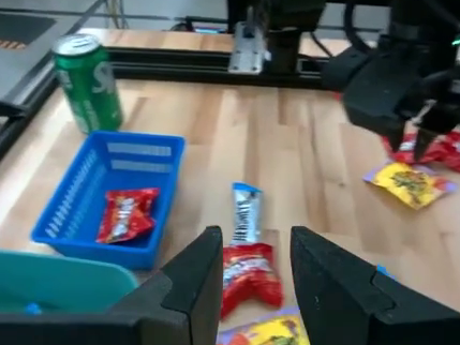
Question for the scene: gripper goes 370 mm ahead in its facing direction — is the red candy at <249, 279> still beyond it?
No
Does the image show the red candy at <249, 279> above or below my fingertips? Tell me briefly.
In the image, the red candy at <249, 279> is below the fingertips.
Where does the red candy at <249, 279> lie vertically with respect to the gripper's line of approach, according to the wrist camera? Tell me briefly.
136 mm down in the tool frame.
